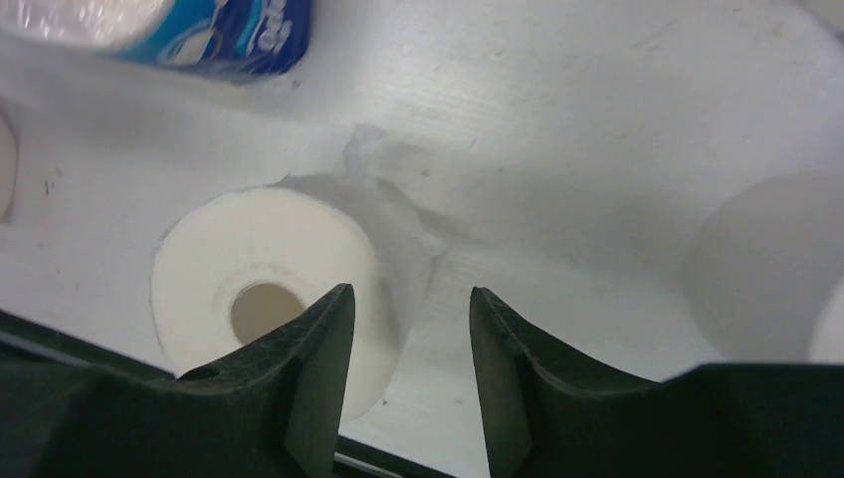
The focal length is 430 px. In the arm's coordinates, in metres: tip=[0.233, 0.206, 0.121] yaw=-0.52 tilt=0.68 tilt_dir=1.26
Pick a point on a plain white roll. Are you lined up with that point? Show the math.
Plain white roll: pixel (265, 236)
Spot straight below the gripper: (445, 227)
Error right in the picture: about -0.061 m
Error up in the picture: about 0.014 m, after correcting for the viewing angle (in raw pixels, the point is below the landing spot)
Picture right, in the arm's axes = (cos(yaw), sin(yaw)) = (cos(-0.52), sin(-0.52)) = (0.868, -0.497)
Picture up, in the arm's axes = (-sin(yaw), cos(yaw)) = (0.497, 0.868)
Move = error right * picture right + error up * picture up = -0.061 * (0.868, -0.497) + 0.014 * (0.497, 0.868) = (-0.046, 0.042) m
Target = tip + move = (0.233, 0.206) + (-0.046, 0.042) = (0.187, 0.248) m
Distance to move = sqrt((-0.046)^2 + 0.042^2) = 0.062 m
Lined up (within 0.02 m)? 0.062 >= 0.02, so no
